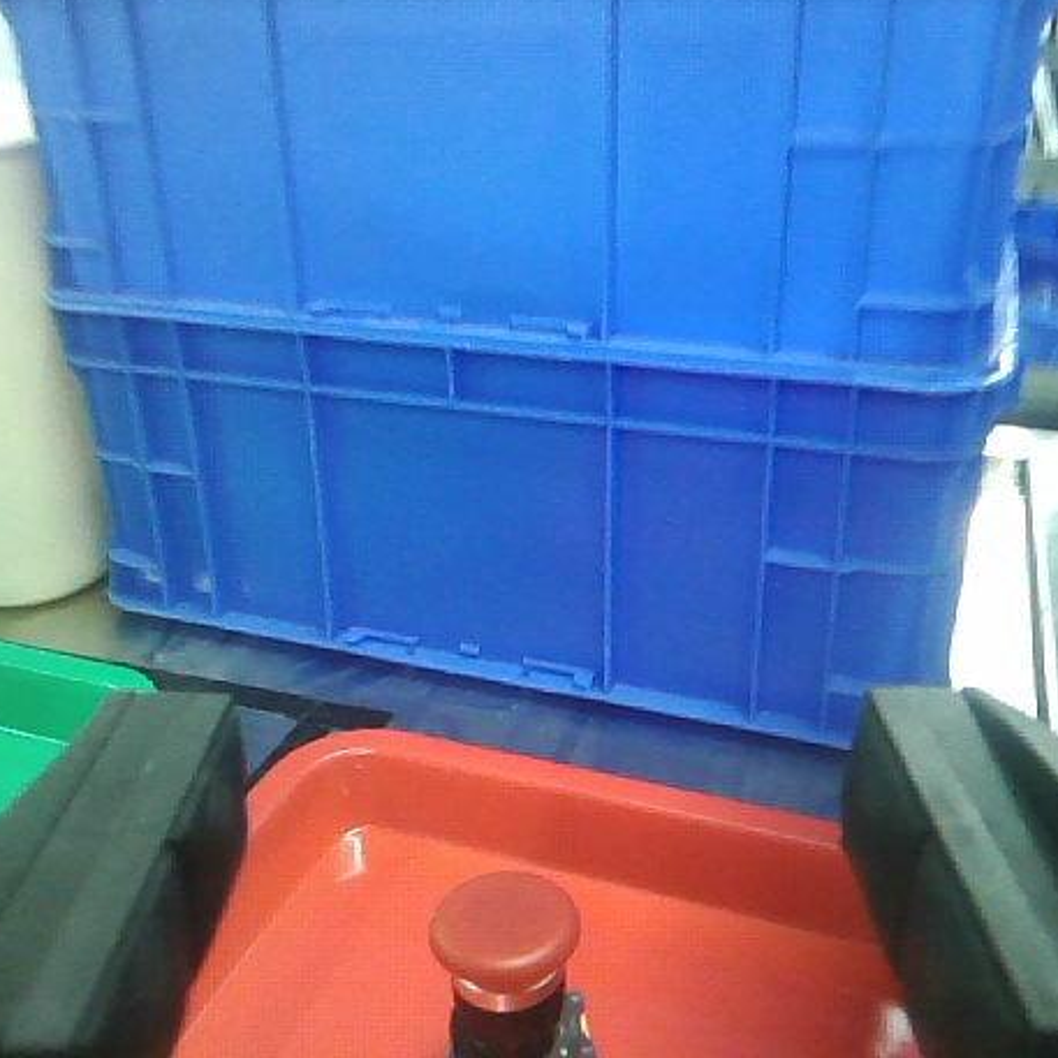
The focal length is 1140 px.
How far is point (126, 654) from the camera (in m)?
0.557
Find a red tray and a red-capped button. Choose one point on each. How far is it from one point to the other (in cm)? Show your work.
Red tray: at (728, 931), depth ≈ 38.5 cm
Red-capped button: at (505, 929), depth ≈ 28.8 cm
Offset in the image plane ≈ 8.0 cm
Depth offset = 38.5 - 28.8 = 9.7 cm
Total distance = √(offset in the image plane² + depth offset²) = √(8.0² + 9.7²) = 12.6 cm
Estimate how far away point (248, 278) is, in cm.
49.2
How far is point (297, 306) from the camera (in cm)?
48.8
